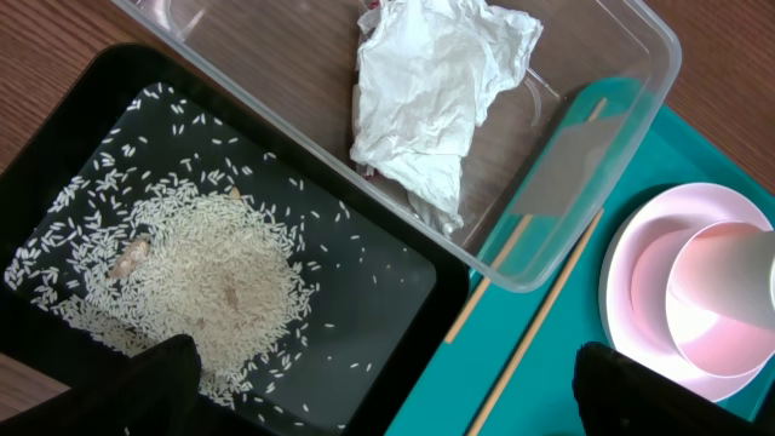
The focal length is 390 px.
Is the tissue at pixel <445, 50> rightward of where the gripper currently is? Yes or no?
yes
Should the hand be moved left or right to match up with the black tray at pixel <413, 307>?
right
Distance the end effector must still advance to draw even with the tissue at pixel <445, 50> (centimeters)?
20.8 centimeters
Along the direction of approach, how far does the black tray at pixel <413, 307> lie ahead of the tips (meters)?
0.167 meters
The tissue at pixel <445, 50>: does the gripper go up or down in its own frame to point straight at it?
up
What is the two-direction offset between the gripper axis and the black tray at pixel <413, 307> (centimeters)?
1.7 centimeters right / 11.8 centimeters down
